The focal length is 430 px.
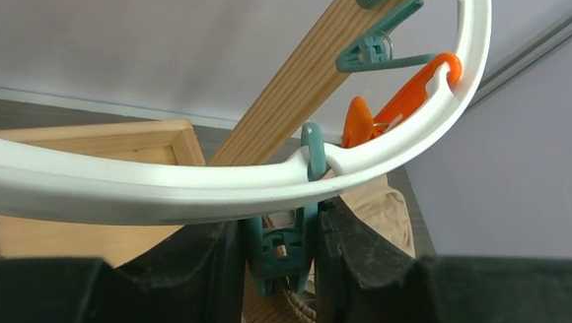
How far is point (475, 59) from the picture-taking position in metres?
0.161

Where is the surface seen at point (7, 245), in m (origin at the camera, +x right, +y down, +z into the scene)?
(-0.264, 0.080, 0.403)

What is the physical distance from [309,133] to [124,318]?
0.071 metres

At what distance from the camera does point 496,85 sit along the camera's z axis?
0.730m

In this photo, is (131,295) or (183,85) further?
(183,85)

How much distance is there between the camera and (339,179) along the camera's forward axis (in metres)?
0.107

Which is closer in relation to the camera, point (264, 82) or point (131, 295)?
point (131, 295)

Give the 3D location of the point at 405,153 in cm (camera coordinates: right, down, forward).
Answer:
(3.4, -0.2, 12.2)

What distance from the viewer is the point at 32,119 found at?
0.521m

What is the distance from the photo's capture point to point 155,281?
0.223 feet

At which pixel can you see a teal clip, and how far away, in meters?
(273, 253), 0.120 meters

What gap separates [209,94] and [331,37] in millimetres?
359

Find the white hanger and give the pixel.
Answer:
(113, 186)

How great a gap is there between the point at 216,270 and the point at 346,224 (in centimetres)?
3.5

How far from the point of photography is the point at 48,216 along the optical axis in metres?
0.071

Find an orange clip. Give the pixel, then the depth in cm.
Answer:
(404, 102), 14.5 cm

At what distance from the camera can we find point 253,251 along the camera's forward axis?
12.1cm

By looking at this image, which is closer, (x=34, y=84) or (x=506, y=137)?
(x=34, y=84)

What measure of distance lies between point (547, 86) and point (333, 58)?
1.742 ft

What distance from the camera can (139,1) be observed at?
461 millimetres
